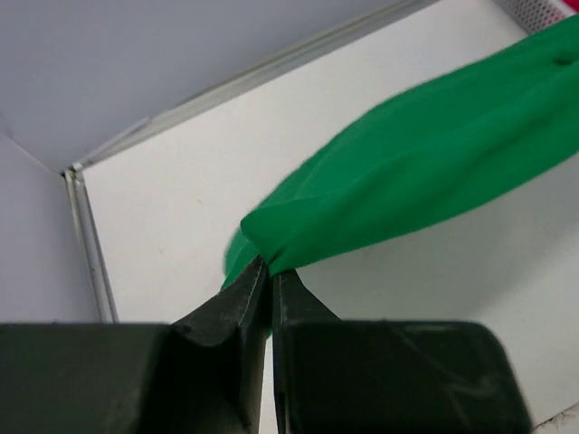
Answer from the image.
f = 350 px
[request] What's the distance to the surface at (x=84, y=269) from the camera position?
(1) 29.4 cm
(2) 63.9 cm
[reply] (2)
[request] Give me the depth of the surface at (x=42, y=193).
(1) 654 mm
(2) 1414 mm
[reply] (1)
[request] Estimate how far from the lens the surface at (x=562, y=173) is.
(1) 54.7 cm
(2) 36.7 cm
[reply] (1)
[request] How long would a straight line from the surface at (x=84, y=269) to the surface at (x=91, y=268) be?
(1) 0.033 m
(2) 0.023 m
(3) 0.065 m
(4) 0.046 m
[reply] (2)
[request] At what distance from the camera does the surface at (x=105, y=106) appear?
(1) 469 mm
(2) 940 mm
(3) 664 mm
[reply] (3)
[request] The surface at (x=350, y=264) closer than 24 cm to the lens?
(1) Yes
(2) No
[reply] (2)
